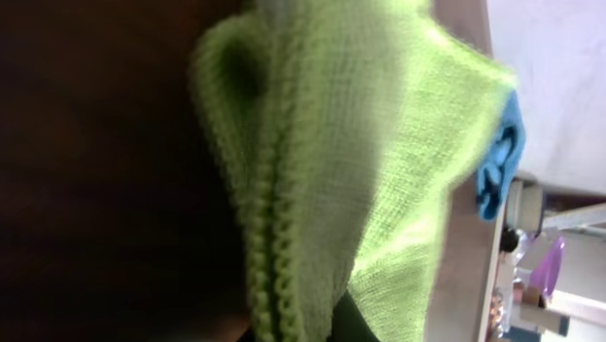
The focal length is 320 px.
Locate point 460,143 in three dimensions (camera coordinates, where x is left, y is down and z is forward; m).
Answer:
(-0.061, -0.011, 0.122)

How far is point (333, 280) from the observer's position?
7.6 centimetres

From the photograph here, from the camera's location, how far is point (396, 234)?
12.0 centimetres

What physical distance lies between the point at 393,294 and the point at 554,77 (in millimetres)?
590

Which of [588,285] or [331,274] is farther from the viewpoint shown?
[588,285]

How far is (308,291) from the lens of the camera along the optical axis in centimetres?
6.7

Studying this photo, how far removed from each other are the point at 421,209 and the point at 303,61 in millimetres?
81

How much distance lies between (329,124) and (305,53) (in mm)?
17

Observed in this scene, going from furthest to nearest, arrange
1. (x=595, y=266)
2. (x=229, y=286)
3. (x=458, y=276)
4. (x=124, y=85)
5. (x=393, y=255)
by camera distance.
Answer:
(x=595, y=266) > (x=458, y=276) > (x=393, y=255) > (x=229, y=286) > (x=124, y=85)

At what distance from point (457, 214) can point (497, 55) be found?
0.901ft

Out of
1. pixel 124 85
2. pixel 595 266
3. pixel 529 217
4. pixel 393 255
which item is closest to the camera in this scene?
pixel 124 85

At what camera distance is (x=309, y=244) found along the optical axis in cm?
7.1

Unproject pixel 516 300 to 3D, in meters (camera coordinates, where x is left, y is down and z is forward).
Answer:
(-1.011, 0.611, 1.465)

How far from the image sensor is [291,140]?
0.071 metres

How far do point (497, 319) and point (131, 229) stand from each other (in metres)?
1.266

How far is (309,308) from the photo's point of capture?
0.066 metres

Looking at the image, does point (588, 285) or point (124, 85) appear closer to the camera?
point (124, 85)

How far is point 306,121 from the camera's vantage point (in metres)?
0.073

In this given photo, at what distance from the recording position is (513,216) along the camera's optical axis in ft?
3.618

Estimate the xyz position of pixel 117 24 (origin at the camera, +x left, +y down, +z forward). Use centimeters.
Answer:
(3.5, -2.8, 5.9)

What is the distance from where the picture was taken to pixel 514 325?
136.6cm

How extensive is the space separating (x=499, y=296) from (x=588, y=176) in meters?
0.470
